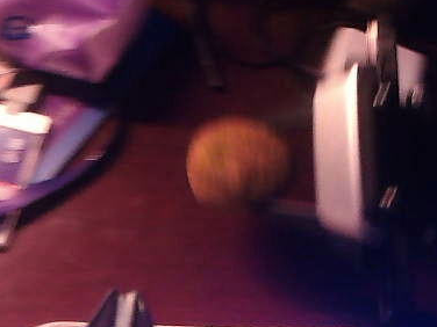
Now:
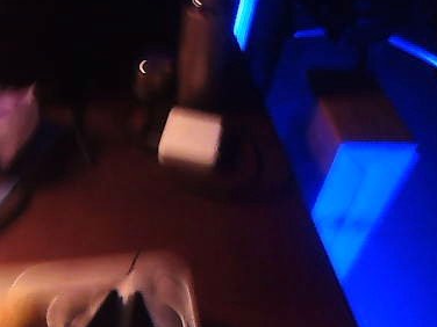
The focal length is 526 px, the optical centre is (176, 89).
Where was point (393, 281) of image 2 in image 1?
out of view
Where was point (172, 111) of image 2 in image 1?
[346, 23]
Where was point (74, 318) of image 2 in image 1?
out of view
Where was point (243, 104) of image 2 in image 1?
out of view
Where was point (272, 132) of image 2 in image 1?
out of view
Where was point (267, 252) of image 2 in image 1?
out of view
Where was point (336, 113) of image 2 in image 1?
out of view
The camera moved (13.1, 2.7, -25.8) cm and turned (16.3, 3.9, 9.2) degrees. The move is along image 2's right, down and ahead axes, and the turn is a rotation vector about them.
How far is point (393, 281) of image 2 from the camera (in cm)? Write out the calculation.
Match in image 1: out of view, so can't triangulate
Depth ≈ 145.2 cm
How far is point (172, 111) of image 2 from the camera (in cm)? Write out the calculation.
Match in image 1: (346, 23)
Lens distortion: small
Corrected for the turn = (346, 23) rotated by (-16.3, -3.9, -9.2) degrees = (306, 150)
Parallax in x = 306 - 172 = 134 px
Pixels from centre = 306 - 176 = 130 px
Depth = (focal length · move right - pixels from centre · move ahead) / parallax = (526 · 13.1 - 130 · (-25.8)) / 134 = (6890.6 - (-3354)) / 134 = 10244.6 / 134 = 76.5 cm
